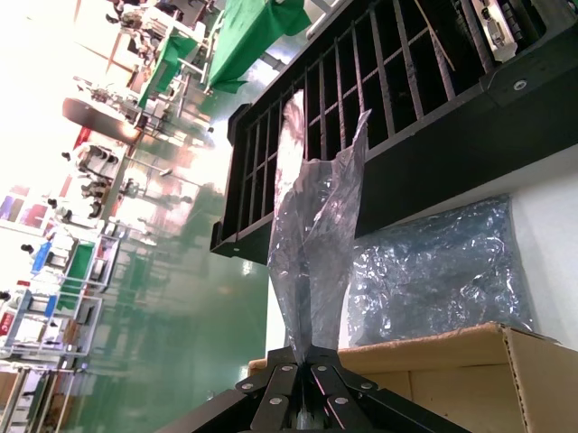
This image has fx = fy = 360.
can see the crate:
Yes.
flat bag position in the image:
(433, 275)
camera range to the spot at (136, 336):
4.37 metres.
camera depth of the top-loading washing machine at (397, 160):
No top-loading washing machine in this image.
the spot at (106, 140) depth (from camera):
6.88 metres.
